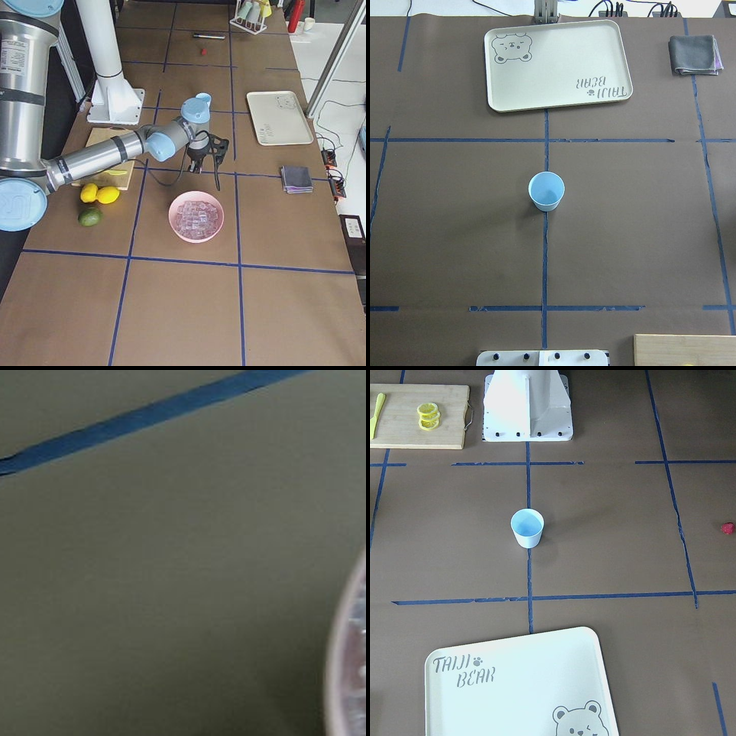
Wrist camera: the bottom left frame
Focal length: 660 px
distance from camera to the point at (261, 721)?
31.8 cm
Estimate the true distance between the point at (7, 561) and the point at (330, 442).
16.7 cm
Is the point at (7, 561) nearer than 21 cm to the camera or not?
no
